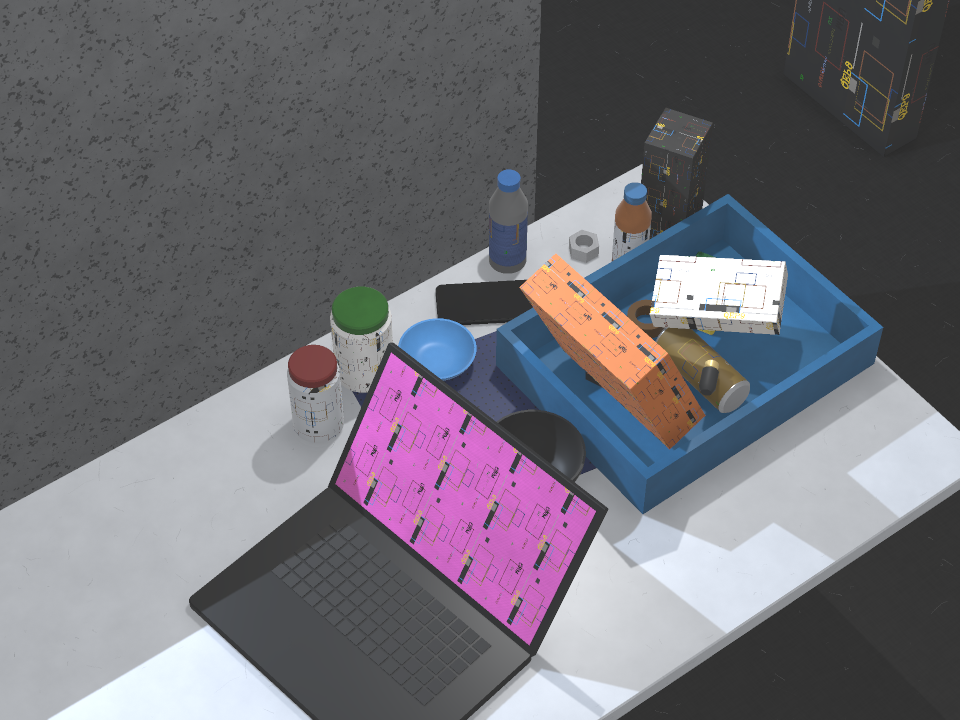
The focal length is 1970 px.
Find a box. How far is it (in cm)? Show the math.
Location: (675, 168)
Edges: (666, 229), (681, 113)
Size in pixels = √((681 − 666)² + (229 − 113)²) = 117 px
Real size ≈ 16.5 cm
Distance from the camera = focal length × real size ÷ size in pixels = 1970 × 16.5 ÷ 117 = 277.8 cm
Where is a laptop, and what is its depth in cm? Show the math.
Location: (409, 562)
Edges: (299, 707), (512, 434)
Size in pixels = √((512 − 299)² + (707 − 434)²) = 346 px
Real size ≈ 40.0 cm
Distance from the camera = focal length × real size ÷ size in pixels = 1970 × 40.0 ÷ 346 = 227.7 cm
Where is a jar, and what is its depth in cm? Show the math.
Location: (360, 335)
Edges: (332, 342), (392, 336)
Size in pixels = √((392 − 332)² + (342 − 336)²) = 60 px
Real size ≈ 7.6 cm
Distance from the camera = focal length × real size ÷ size in pixels = 1970 × 7.6 ÷ 60 = 249.5 cm
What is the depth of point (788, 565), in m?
2.401
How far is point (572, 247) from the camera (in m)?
2.705
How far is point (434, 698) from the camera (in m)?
2.271
